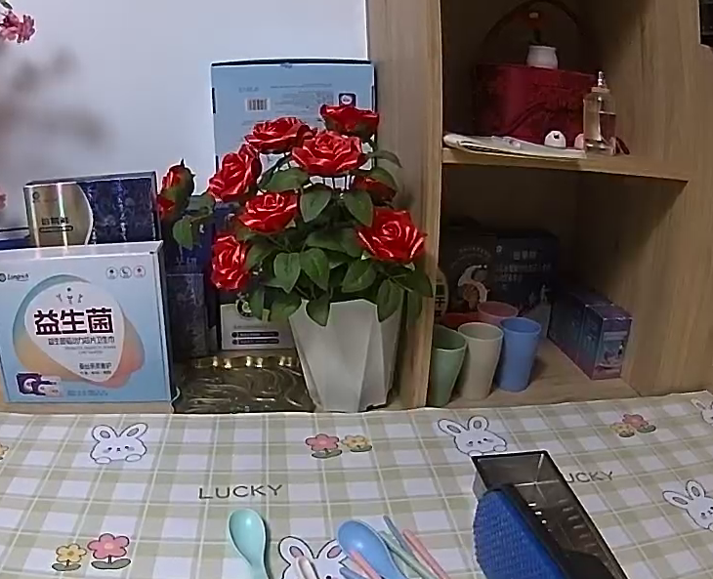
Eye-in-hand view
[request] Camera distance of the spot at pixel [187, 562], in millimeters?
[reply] Roughly 514 mm from the viewpoint.
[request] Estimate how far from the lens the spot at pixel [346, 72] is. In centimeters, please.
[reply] I'd estimate 95.9 cm.
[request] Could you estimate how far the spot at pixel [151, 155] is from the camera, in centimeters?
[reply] The spot at pixel [151, 155] sits about 103.1 cm away.
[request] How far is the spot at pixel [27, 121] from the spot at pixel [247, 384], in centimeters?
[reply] It comes to 63.7 cm.
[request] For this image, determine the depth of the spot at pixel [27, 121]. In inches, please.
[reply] I'd estimate 38.1 in.
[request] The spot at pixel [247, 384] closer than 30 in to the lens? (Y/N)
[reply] N.
